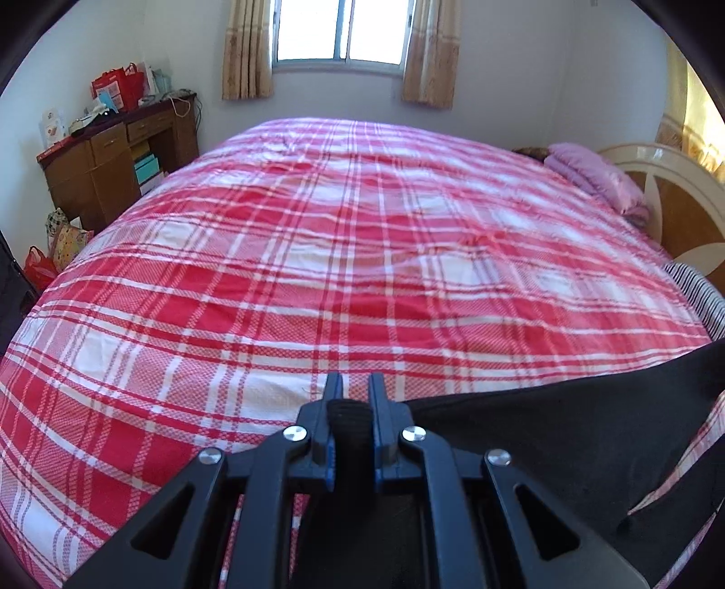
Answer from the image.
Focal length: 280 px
In this picture, how far from the camera is the black fabric pants at [567, 435]?
Answer:
14.7 centimeters or so.
What is the distance between the camera and point [513, 235]?
Answer:
The depth is 35.7 centimeters.
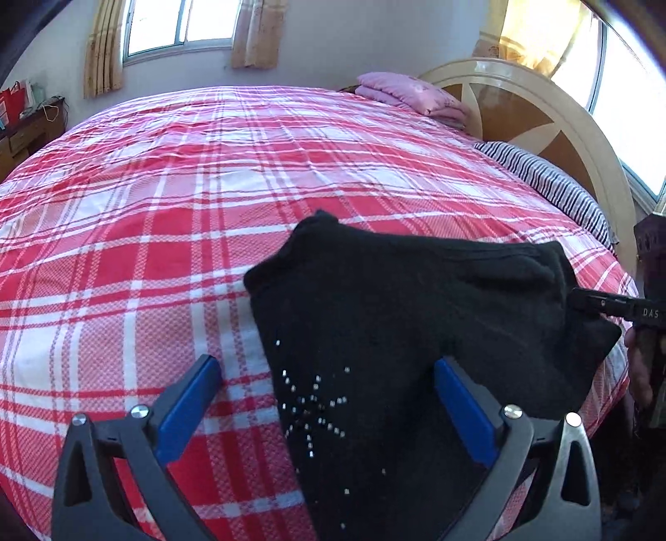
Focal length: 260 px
In this picture, how far from the camera is the black pants at [400, 316]?
Answer:
11.7 centimeters or so.
What is the distance between the camera and the pink folded blanket at [412, 98]?
Answer:
The depth is 86.2 centimeters.
